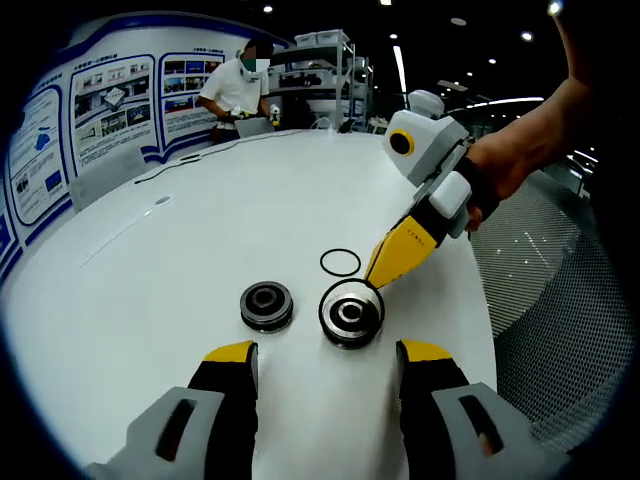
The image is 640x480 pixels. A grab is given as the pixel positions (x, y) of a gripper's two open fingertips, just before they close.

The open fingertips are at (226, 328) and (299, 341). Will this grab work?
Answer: No

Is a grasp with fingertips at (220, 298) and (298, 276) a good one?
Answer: No

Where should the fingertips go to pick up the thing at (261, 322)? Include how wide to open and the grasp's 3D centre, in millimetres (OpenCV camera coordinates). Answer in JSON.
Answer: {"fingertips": [[229, 319], [304, 300]], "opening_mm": 66, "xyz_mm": [-47, 54, 165]}

